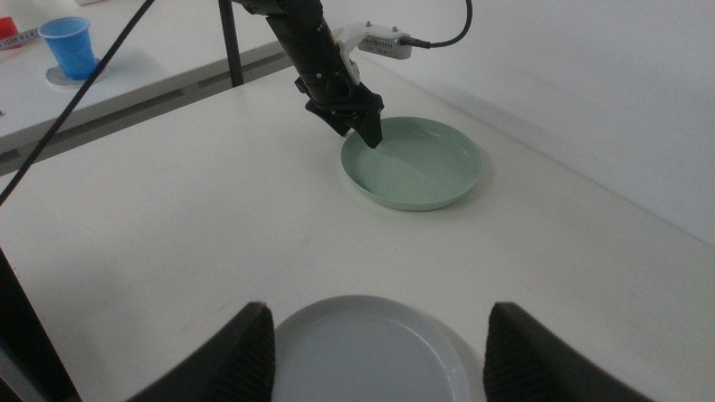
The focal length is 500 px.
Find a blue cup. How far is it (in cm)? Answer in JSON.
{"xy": [69, 47], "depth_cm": 76.3}
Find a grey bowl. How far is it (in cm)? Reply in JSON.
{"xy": [358, 329], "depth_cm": 47.7}
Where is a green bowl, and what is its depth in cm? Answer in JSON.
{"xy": [416, 171], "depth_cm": 64.1}
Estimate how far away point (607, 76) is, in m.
0.592
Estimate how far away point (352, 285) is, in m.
0.520
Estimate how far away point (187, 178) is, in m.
0.648
